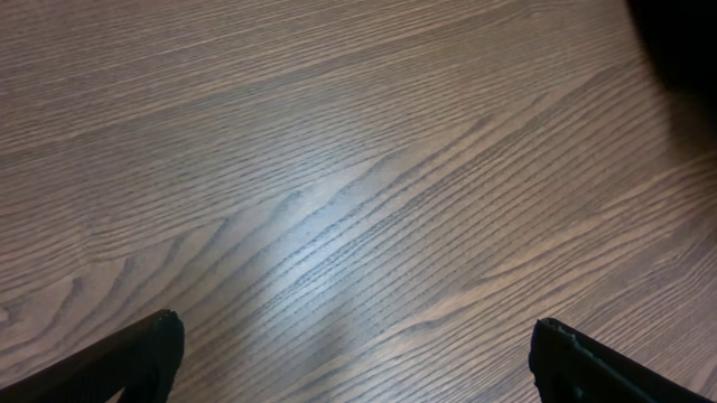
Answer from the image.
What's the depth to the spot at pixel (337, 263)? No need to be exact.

Around 10 in

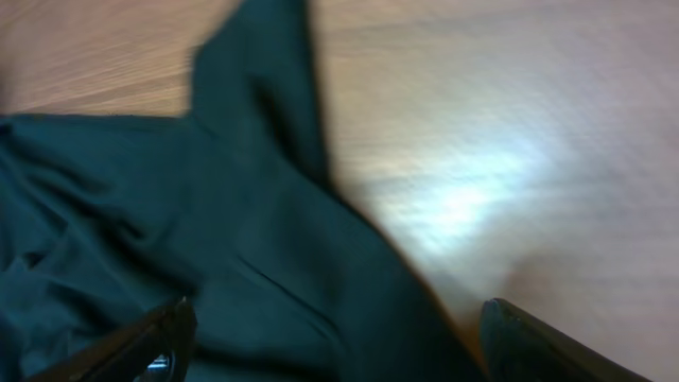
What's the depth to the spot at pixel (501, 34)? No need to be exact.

Around 7 in

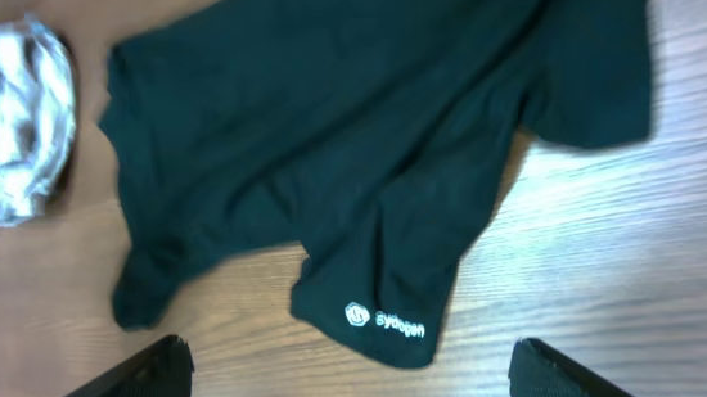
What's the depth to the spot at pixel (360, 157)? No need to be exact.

Around 14 in

